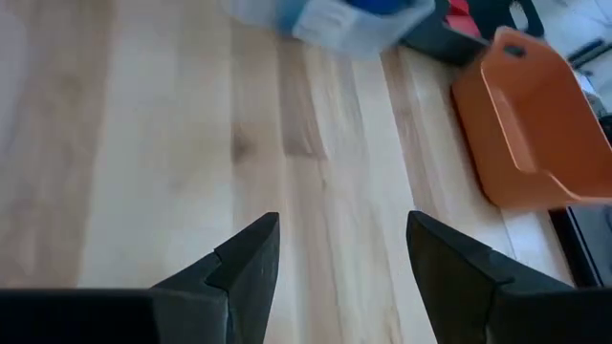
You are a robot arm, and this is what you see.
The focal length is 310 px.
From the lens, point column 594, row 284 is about 35.5 cm away.
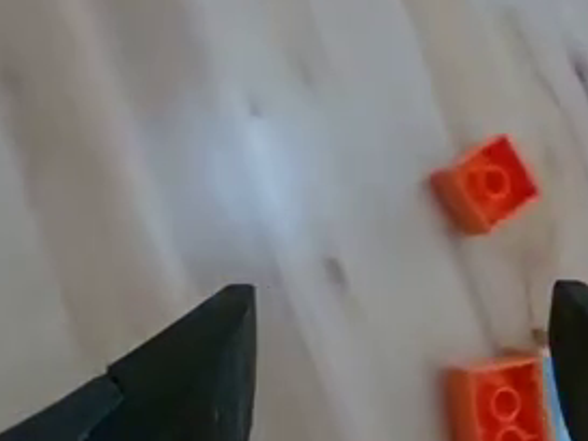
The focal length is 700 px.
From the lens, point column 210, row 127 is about 28.1 cm away.
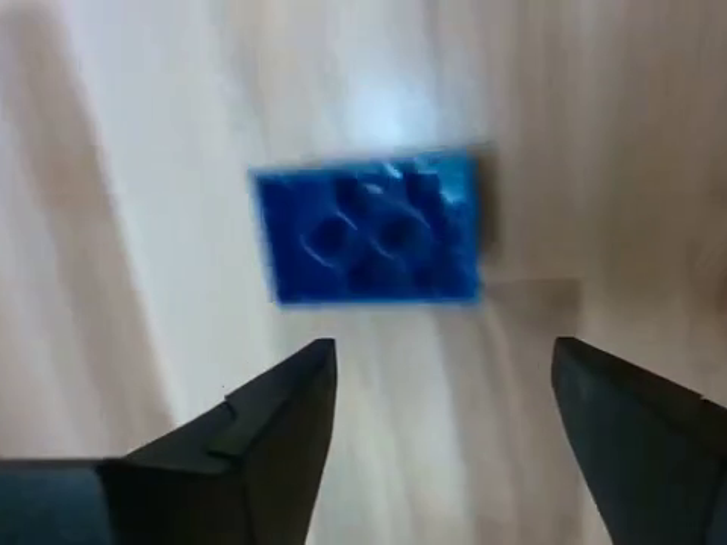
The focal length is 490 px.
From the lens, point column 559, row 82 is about 10.8 cm away.
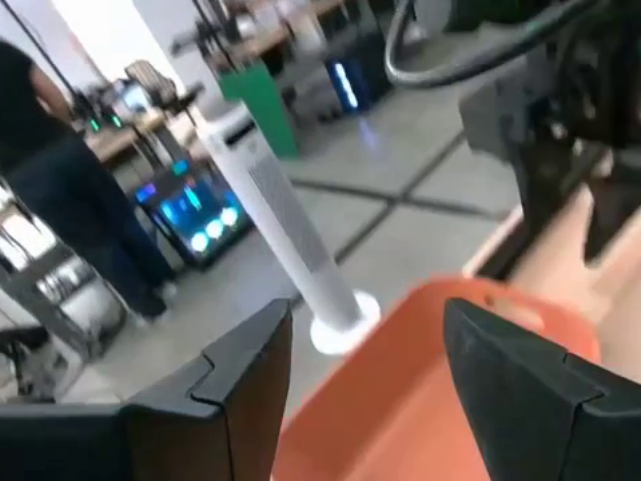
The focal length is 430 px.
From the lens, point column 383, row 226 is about 217.2 cm away.
